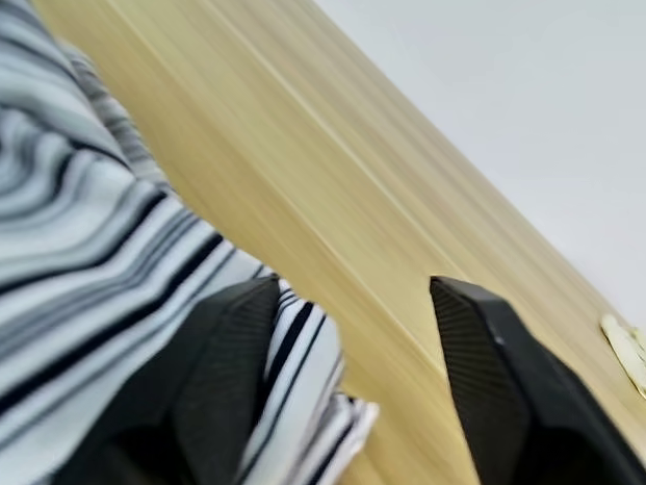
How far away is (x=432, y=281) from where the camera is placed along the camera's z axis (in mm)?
94

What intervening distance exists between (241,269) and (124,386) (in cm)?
5.4

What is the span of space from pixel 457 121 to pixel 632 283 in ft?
1.227

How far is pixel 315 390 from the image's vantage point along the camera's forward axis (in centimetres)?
9.1

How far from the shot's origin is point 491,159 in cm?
50.8

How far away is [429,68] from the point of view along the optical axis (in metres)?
0.494

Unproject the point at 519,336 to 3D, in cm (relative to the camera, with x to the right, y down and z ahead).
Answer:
(4.0, 1.9, 6.3)

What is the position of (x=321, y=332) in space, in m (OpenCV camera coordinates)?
(0.000, 0.029, 0.101)

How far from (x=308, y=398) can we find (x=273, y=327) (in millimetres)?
23

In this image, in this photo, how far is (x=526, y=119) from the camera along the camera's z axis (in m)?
0.468

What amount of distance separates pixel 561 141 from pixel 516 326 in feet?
1.717

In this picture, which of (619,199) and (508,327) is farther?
(619,199)

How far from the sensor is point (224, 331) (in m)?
0.066

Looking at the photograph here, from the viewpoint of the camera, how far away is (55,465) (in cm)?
6.4

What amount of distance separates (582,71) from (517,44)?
0.091 meters

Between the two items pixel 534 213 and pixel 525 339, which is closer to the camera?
pixel 525 339

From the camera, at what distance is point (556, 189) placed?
0.484m

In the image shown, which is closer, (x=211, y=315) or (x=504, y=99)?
(x=211, y=315)

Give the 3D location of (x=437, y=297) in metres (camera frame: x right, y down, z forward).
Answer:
(0.034, 0.016, 0.092)

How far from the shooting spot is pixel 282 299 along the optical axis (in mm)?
103

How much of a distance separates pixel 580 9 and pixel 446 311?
529mm
